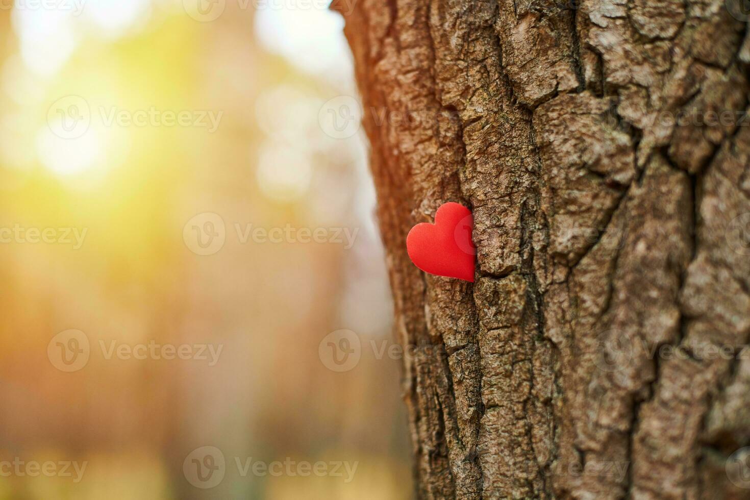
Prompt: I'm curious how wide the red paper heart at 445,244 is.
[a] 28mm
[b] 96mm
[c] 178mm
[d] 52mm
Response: a

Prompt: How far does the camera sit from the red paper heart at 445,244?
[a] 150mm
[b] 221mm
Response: b

